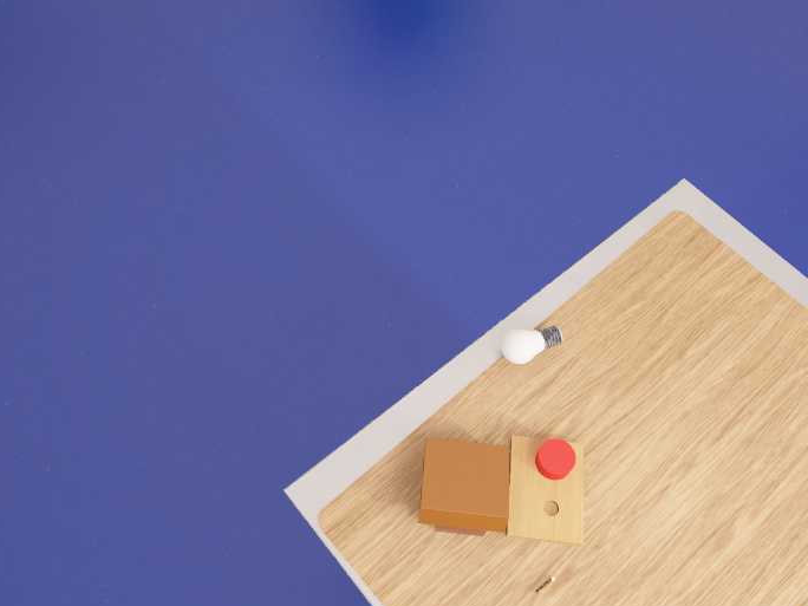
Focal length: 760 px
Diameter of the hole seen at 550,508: 0.02 m
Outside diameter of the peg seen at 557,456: 0.04 m
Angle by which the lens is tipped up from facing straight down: 28°
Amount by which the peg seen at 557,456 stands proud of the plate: 0.02 m
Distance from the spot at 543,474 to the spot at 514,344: 0.16 m
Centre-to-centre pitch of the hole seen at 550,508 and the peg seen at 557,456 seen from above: 0.05 m
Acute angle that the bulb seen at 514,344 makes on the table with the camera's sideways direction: 19°
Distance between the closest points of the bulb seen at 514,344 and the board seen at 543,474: 0.09 m
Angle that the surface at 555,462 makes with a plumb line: 90°
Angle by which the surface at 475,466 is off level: 16°
